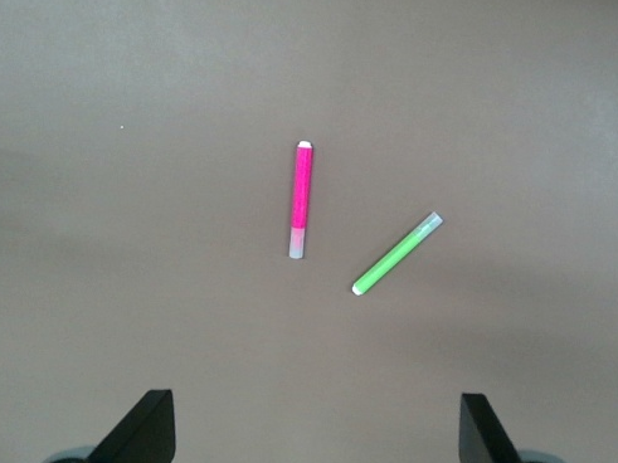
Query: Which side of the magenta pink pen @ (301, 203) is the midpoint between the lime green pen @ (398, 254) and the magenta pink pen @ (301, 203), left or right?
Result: right
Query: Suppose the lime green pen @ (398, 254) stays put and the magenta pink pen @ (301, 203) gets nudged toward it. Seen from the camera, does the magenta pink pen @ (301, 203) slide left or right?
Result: right
